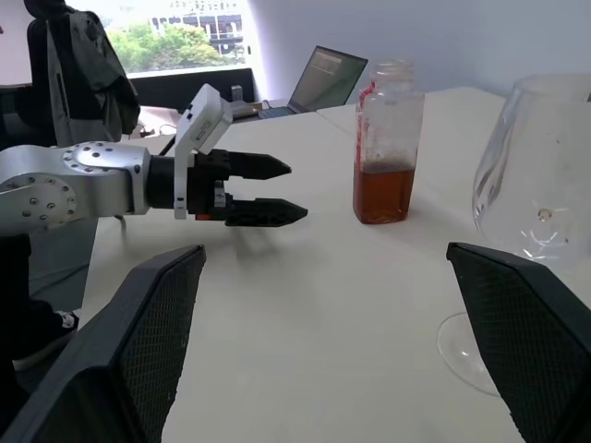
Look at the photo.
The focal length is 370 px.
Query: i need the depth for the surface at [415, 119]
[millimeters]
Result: 324 millimeters
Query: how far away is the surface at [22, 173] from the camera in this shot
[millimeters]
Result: 265 millimeters
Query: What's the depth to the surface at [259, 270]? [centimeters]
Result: 32.3 centimeters
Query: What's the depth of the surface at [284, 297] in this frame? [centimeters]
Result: 29.4 centimeters
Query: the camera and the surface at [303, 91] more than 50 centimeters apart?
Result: Yes
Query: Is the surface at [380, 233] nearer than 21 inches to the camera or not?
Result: Yes
